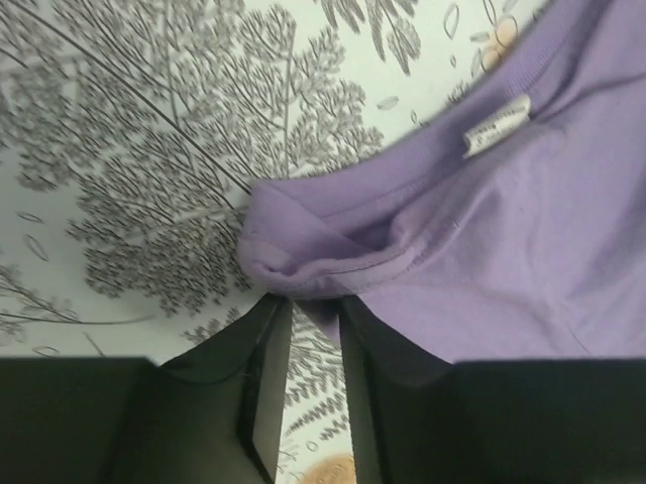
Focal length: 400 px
Query: If the camera had to face away from the soft purple cloth shirt seen at column 506, row 252, which way would it rotate, right or left?
Result: left
Query: Is the soft purple cloth shirt seen at column 506, row 252 farther from the right or left edge of the photo?
Result: left
